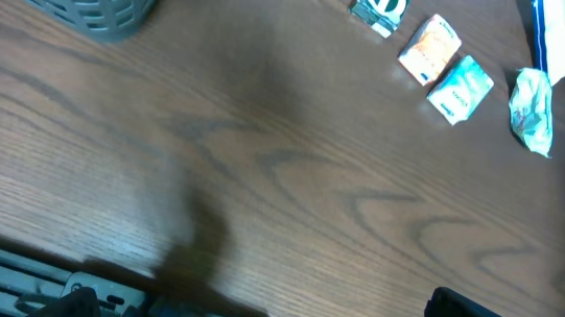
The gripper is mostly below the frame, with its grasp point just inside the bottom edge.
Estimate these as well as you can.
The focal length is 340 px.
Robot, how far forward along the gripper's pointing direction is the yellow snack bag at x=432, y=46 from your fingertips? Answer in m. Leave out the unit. 0.390
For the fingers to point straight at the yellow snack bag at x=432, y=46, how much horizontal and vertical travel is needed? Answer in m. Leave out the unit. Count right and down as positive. +0.218, -0.047
